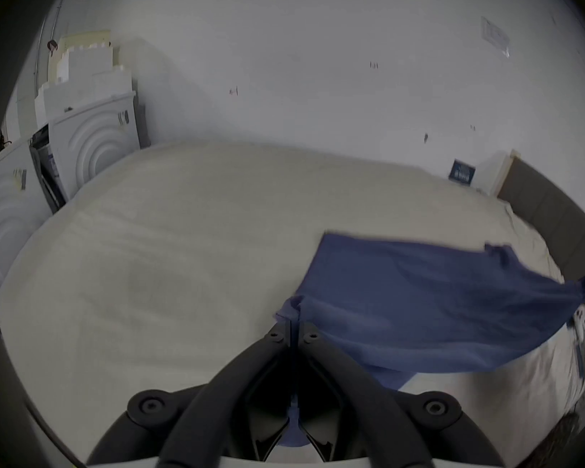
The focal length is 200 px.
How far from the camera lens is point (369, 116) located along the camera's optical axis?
814 millimetres

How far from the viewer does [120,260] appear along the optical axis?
0.298m

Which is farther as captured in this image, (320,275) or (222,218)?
(222,218)

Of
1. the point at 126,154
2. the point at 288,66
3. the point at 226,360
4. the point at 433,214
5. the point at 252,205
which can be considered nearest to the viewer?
the point at 226,360

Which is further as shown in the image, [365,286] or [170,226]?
[170,226]

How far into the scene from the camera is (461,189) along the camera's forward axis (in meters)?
0.771

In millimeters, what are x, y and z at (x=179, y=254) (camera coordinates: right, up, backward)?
(-203, -36, -330)

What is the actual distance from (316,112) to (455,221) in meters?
0.747

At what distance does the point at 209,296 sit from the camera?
0.907 ft

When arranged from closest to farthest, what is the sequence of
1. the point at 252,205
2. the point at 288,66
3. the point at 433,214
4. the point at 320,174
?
the point at 252,205
the point at 433,214
the point at 320,174
the point at 288,66

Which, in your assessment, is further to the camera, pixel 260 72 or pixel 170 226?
pixel 260 72

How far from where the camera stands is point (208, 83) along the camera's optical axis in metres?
0.799

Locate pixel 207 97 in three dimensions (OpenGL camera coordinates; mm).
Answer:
(-444, 711, -848)

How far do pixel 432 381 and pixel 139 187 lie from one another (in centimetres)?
81.4

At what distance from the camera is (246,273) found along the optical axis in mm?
316

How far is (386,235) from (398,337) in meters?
0.239

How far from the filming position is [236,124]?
0.930 m

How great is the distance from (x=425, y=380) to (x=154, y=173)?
0.864m

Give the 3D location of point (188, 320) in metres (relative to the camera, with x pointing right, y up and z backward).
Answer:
(-0.145, -0.120, -0.243)

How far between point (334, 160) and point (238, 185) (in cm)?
43.5

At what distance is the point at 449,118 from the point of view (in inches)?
27.97

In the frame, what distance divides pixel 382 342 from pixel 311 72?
39.74 inches

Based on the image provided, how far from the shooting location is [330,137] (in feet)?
2.984
